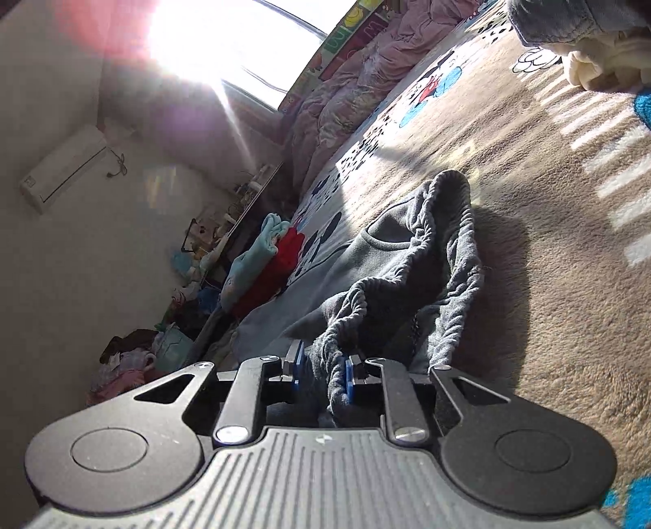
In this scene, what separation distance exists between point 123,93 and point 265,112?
1443 millimetres

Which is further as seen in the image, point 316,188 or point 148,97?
point 148,97

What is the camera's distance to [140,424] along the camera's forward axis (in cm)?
5.3

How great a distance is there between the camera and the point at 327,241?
490 millimetres

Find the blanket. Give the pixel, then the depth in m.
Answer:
(549,243), 0.123 m

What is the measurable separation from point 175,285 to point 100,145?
57.42 inches

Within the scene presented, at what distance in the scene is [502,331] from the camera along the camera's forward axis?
0.409ft

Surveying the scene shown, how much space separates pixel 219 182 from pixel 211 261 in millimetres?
1157

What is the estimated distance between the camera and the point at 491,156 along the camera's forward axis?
212 mm

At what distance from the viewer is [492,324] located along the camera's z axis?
0.132m

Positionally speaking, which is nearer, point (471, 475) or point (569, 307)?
point (471, 475)

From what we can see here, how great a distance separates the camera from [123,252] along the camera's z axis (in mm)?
1810

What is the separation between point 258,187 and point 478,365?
1955 millimetres

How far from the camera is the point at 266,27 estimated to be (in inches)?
53.08

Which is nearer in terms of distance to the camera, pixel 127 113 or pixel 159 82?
pixel 159 82

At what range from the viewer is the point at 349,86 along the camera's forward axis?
1.268 meters

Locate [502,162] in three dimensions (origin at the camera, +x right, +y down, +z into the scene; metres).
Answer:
(0.140, -0.087, 0.193)

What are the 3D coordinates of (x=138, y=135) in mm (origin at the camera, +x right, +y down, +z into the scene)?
(-1684, -1278, 2192)
